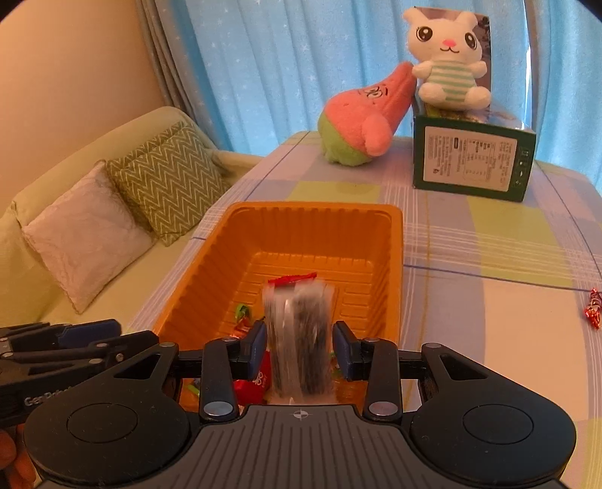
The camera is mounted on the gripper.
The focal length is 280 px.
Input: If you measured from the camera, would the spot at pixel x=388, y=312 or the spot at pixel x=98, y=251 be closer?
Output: The spot at pixel x=388, y=312
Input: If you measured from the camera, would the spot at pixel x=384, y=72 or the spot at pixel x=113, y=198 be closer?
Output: The spot at pixel x=384, y=72
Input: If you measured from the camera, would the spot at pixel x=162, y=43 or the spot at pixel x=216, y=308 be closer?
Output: The spot at pixel x=216, y=308
